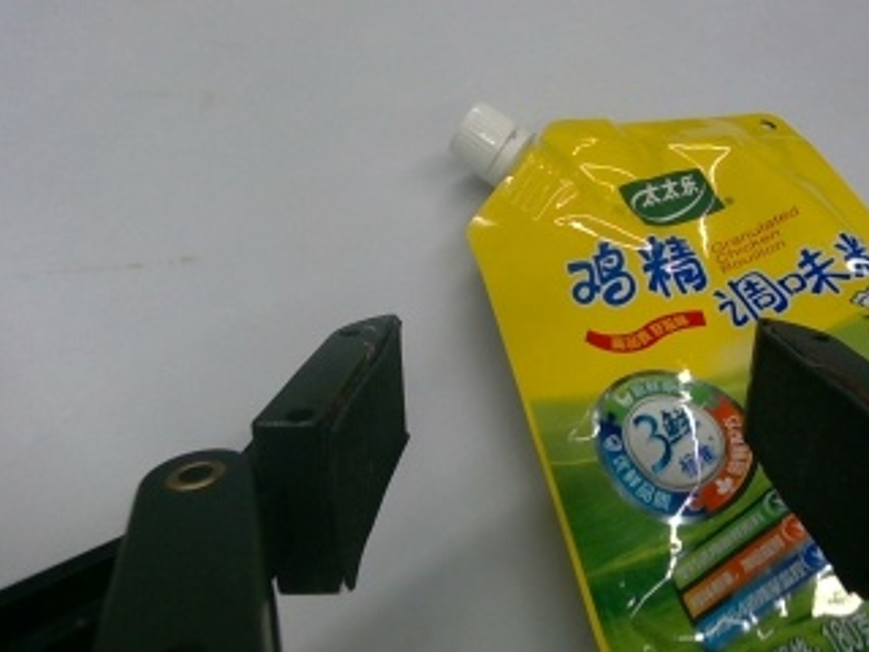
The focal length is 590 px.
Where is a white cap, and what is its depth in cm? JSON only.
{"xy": [487, 139], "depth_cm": 18.5}
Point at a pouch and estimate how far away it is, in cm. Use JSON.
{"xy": [704, 273], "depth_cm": 18.7}
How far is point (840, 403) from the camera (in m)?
0.076
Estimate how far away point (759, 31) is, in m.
0.273
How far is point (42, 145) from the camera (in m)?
0.189
